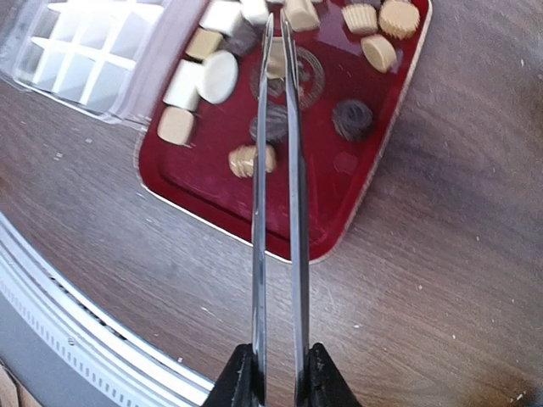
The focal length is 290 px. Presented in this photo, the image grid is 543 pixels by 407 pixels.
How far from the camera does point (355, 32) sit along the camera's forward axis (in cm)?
18.7

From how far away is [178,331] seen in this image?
0.770 ft

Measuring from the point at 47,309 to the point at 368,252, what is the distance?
1.235ft

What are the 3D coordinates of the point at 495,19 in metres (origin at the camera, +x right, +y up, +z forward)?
(0.195, 0.161, 0.166)

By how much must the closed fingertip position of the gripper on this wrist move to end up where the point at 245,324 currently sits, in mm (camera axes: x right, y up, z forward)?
(-26, -47, 131)

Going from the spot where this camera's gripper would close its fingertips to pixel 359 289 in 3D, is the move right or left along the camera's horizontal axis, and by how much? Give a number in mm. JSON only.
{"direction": "right", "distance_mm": 62}

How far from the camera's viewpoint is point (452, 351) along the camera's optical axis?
0.194 meters

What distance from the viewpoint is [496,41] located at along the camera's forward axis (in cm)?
16.9

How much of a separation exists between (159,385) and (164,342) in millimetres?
61

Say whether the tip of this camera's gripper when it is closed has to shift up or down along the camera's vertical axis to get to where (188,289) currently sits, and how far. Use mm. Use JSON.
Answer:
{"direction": "down", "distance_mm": 20}

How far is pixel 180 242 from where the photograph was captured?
22.7 centimetres

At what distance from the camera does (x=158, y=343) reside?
9.45 inches

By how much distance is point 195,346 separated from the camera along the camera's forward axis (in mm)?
233

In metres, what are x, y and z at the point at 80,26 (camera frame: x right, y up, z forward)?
(-0.194, 0.174, 0.203)

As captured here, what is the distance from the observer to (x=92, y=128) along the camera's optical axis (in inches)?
9.32

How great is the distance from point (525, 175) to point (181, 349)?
0.341 meters

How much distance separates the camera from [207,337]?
230 millimetres

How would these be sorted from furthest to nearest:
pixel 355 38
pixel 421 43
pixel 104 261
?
pixel 104 261
pixel 355 38
pixel 421 43

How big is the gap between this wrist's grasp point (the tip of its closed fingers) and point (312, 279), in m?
0.121

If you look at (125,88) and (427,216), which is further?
(427,216)

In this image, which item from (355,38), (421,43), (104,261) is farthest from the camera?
(104,261)

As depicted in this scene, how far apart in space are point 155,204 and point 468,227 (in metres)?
0.254

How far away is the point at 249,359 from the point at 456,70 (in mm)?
235

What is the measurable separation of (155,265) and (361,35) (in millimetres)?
254

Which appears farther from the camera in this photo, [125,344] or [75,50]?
[125,344]

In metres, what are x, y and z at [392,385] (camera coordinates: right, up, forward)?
(0.104, -0.164, 0.205)

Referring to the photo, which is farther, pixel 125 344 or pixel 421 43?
pixel 125 344
